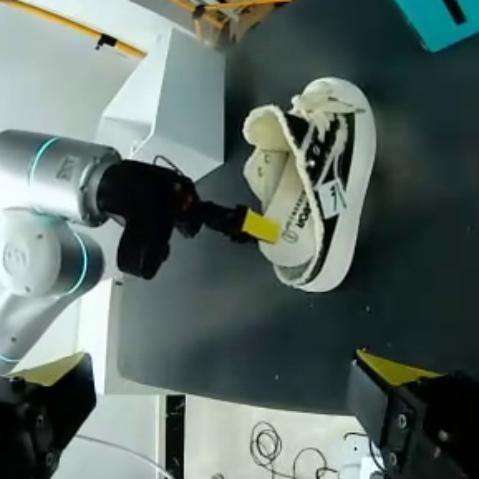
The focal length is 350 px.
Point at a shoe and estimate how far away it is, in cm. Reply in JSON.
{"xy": [309, 183], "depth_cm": 31.5}
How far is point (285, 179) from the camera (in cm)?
36.6
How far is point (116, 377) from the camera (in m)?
1.20
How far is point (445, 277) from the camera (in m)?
0.27
